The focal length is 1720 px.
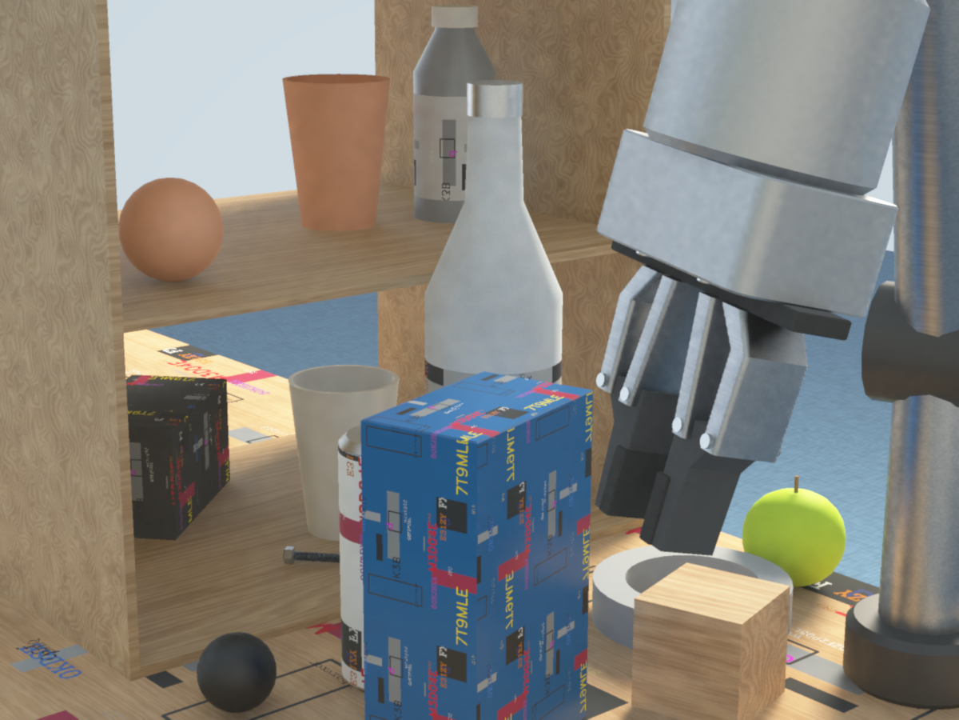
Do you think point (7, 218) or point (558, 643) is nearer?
point (558, 643)

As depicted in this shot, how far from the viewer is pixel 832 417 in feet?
13.70

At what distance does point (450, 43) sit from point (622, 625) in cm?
39.9

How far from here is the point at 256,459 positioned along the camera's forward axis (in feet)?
4.08

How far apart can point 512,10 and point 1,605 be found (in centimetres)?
50.7

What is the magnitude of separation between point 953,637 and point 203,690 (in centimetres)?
37.8

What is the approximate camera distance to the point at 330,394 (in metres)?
1.05

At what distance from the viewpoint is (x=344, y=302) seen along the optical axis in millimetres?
5386

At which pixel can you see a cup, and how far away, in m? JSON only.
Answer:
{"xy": [337, 146], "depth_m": 1.081}

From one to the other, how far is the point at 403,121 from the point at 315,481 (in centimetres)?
32.1

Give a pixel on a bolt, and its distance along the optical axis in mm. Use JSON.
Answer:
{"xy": [308, 556], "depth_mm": 1043}

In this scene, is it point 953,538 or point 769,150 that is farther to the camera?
point 953,538

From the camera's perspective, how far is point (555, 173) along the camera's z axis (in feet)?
3.77

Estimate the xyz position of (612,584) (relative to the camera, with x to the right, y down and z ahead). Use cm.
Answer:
(7.5, 12.6, 96.7)

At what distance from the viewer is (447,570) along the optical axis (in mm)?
758

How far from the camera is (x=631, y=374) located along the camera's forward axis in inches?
21.41

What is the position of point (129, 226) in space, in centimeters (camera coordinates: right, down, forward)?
(-18.8, -7.2, 92.2)

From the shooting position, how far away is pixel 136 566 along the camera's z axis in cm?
104.0

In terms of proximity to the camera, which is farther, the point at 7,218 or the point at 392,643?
the point at 7,218
